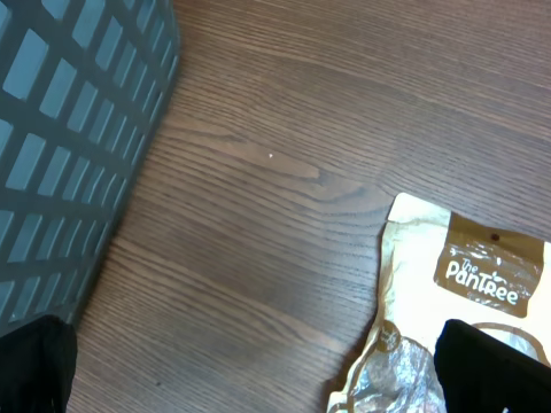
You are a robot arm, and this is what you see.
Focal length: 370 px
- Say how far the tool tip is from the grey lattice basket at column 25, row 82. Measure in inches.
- 5.3 inches.
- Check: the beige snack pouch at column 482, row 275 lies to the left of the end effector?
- No.
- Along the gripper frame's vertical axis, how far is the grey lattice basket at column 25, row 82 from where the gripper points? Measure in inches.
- 2.0 inches up.
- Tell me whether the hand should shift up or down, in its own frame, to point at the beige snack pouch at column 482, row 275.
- Down.
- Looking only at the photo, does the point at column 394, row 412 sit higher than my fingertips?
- No.
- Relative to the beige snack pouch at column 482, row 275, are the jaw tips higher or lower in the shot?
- Lower.
